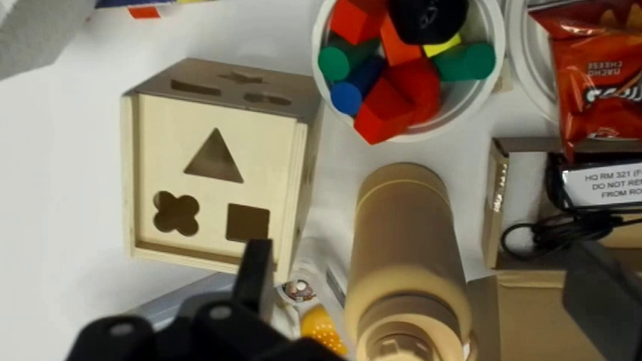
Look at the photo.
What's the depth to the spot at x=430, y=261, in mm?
About 389 millimeters.
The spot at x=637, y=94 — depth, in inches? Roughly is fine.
Maybe 18 inches.
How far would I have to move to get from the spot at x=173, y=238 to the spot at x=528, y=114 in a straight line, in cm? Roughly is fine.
Roughly 34 centimeters.
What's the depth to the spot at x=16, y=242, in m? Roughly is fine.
Around 0.65 meters.
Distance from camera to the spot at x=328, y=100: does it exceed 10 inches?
Yes.
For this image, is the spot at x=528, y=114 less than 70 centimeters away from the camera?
Yes.
